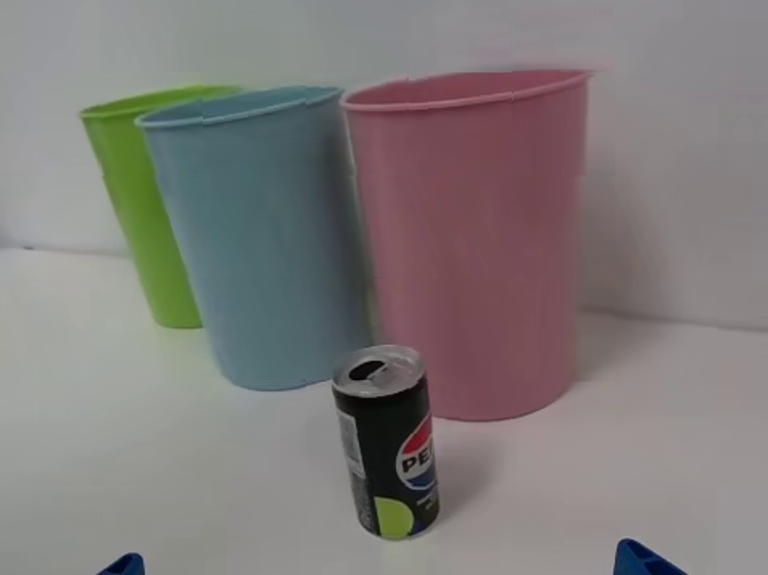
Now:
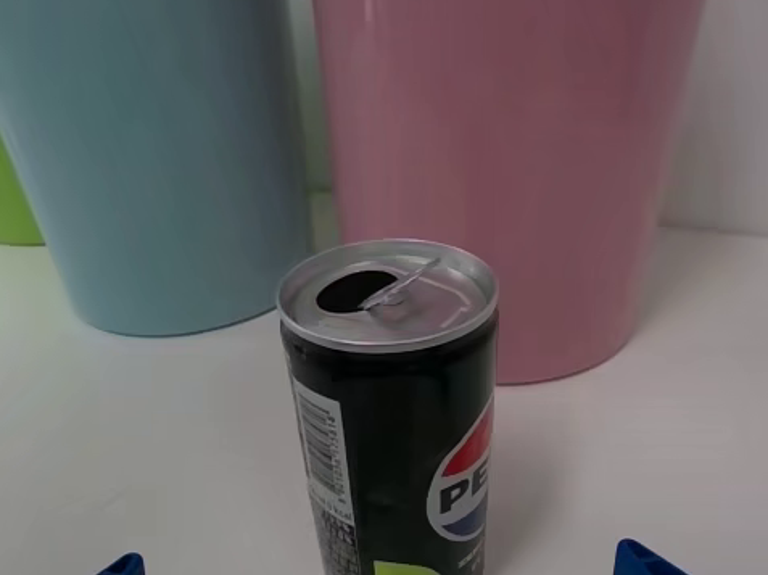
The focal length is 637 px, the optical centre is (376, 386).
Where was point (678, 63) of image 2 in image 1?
[559, 241]
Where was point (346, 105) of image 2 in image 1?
[379, 263]
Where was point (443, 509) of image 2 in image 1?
[404, 470]
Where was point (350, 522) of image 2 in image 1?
[363, 477]
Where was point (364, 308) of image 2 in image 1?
[368, 378]
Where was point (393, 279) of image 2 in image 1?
[382, 364]
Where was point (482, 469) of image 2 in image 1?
[424, 452]
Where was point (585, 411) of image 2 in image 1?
[520, 436]
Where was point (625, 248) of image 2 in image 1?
[542, 340]
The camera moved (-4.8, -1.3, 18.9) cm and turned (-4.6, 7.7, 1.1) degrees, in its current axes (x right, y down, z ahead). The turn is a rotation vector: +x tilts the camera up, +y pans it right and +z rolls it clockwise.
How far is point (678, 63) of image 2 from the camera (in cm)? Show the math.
In image 1: (559, 241)
Lens distortion: small
With the camera's turn undone = (559, 241) rotated by (4.6, -7.7, -1.1) degrees = (469, 188)
Disparity in x = 469 - 678 = -209 px
Pixels from centre = 469 - 376 = 93 px
Depth = (focal length × move right - pixels from centre × move ahead) / disparity = (637 × (-4.8) - 93 × 18.9) / (-209) = (-3057.6 - 1757.7) / (-209) = -4815.3 / (-209) = 23.0 cm
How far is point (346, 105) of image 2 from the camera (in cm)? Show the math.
In image 1: (379, 263)
Lens distortion: small
With the camera's turn undone = (379, 263) rotated by (4.6, -7.7, -1.1) degrees = (289, 208)
Disparity in y = 208 - 105 = 103 px
Pixels from centre = 208 - 386 = -178 px
Depth = (focal length × move down - pixels from centre × move ahead) / disparity = (637 × (-1.3) - (-178) × 18.9) / 103 = (-828.1 - (-3364.2)) / 103 = 2536.1 / 103 = 24.6 cm
